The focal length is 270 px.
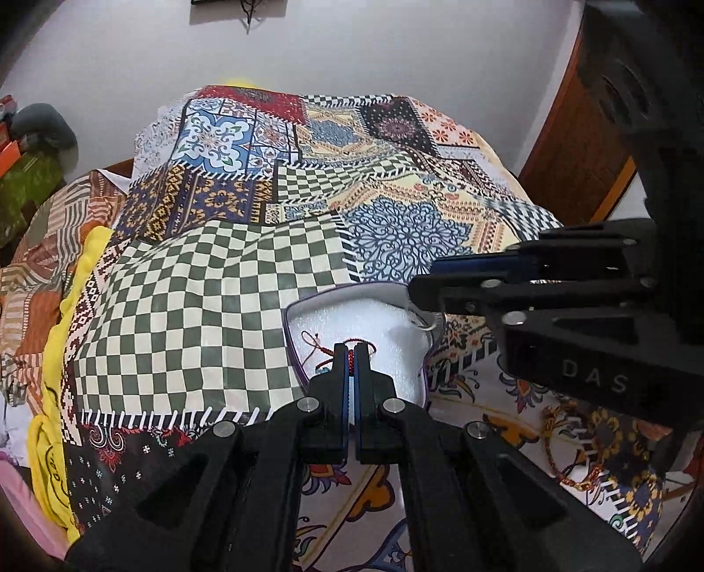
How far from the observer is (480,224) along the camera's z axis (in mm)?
251

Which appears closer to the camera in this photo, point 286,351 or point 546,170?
point 286,351

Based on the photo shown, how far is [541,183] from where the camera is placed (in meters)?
1.580

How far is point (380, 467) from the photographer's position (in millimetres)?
131

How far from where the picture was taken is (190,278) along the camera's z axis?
0.183m

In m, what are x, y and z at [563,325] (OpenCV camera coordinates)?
(0.058, 0.012, 0.057)

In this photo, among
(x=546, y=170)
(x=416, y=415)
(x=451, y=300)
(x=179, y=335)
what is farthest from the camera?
(x=546, y=170)

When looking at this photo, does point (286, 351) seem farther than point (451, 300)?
Yes

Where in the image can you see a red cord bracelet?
(324,350)

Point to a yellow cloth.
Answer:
(49, 387)

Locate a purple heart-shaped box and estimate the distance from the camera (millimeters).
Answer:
(291, 334), 160 millimeters

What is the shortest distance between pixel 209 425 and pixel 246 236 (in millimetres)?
174

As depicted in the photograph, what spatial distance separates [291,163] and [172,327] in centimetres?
31.3

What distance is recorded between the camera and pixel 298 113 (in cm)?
51.0

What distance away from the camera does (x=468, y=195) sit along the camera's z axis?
0.930 ft

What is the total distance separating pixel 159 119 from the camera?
31.0 centimetres

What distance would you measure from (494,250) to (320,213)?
0.182 m

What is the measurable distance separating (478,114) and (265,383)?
1.879m

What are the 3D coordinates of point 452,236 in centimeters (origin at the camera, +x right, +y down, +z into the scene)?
(9.8, -4.6, 25.0)

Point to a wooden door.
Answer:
[577, 145]

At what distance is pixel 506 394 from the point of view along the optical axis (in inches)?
5.29
